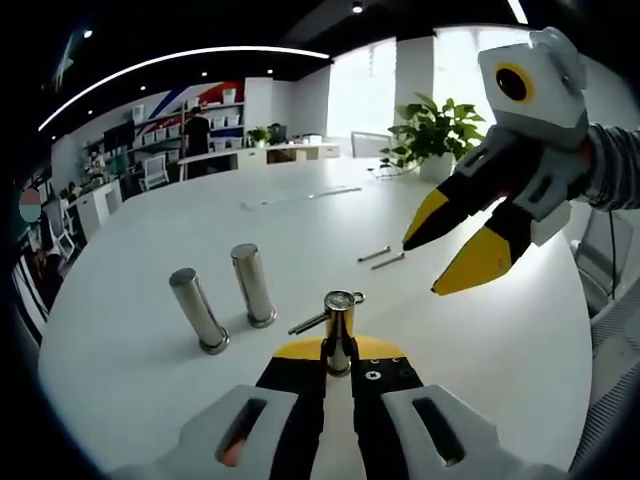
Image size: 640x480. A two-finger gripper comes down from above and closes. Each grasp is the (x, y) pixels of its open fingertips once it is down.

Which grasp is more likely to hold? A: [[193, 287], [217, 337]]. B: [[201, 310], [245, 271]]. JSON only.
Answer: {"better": "A", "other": "finger_hits_object"}

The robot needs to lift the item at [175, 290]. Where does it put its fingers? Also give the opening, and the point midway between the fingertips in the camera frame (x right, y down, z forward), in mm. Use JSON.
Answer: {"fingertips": [[179, 312], [218, 312]], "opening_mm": 32, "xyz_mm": [-92, 46, 116]}

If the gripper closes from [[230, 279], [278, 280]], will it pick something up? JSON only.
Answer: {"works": true}

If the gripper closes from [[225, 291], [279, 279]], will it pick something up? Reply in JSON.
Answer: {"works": true}

